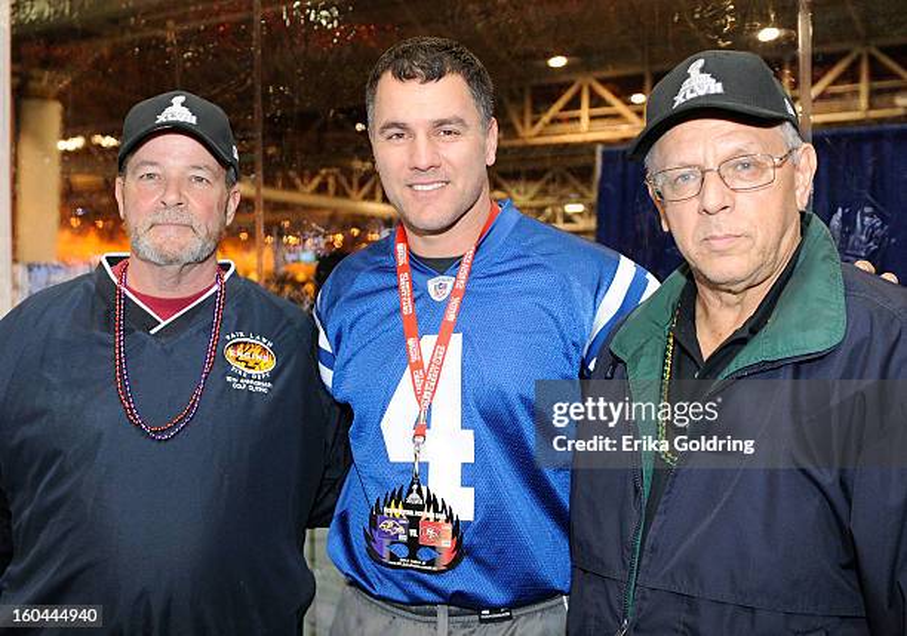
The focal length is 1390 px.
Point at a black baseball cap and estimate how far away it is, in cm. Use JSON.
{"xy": [715, 95], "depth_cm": 152.3}
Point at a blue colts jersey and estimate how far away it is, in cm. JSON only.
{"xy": [470, 406], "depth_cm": 177.4}
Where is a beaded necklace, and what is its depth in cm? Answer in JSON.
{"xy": [125, 372], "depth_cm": 183.8}
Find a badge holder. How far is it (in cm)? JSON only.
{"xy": [414, 525], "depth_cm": 173.9}
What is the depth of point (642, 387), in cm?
159.4
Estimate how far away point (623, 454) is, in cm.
159.7
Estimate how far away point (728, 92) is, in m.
1.523
